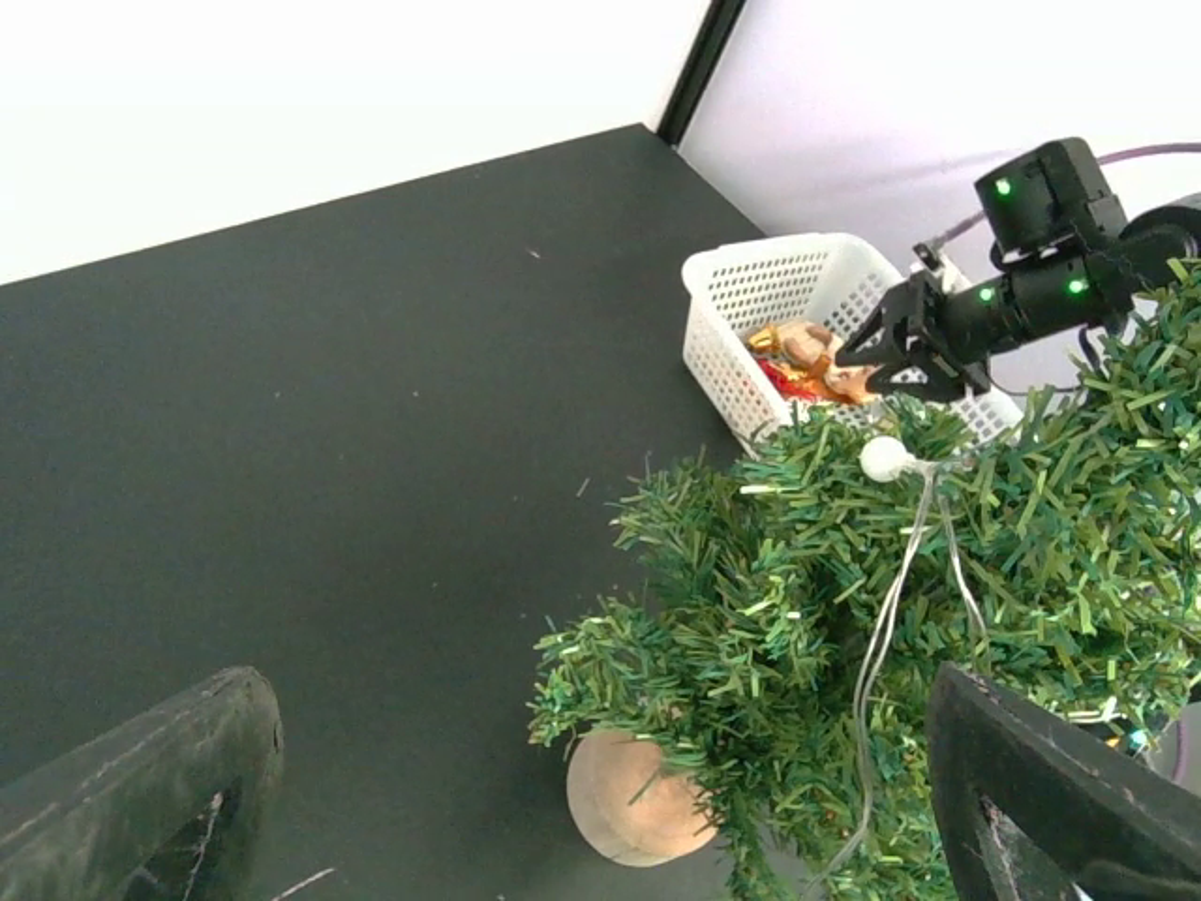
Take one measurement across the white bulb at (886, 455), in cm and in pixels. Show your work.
Physical span ≈ 1.5 cm
Endpoints: (865, 474), (901, 444)
Span in the image = √((901 − 865)² + (474 − 444)²) = 47 px
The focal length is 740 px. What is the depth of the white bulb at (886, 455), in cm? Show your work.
Distance from the camera = focal length × physical span ÷ span in the image = 740 × 1.5 ÷ 47 = 23.6 cm
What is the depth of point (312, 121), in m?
0.628
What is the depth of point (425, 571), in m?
0.534
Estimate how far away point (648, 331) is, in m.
0.749
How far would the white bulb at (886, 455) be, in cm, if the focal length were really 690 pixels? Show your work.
Distance from the camera = focal length × physical span ÷ span in the image = 690 × 1.5 ÷ 47 = 22.0 cm
